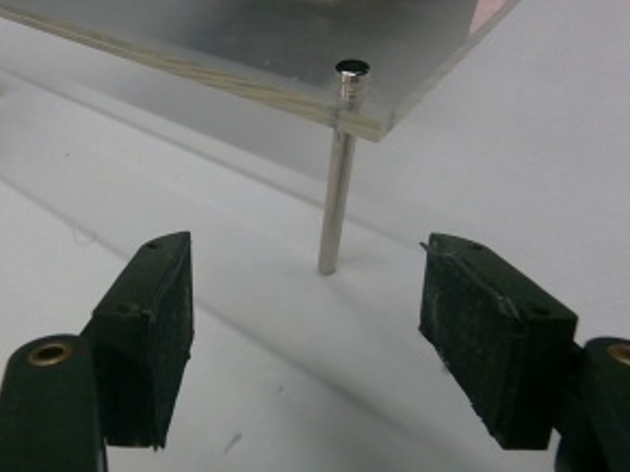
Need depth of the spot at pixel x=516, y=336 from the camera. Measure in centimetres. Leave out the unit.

7.2

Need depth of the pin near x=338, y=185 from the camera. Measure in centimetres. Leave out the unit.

12.9

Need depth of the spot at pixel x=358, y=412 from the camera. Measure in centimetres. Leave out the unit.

13.0

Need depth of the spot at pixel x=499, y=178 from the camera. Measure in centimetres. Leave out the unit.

17.6

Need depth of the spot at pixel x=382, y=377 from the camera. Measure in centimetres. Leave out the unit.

13.5

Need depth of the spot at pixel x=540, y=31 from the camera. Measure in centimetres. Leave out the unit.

22.8

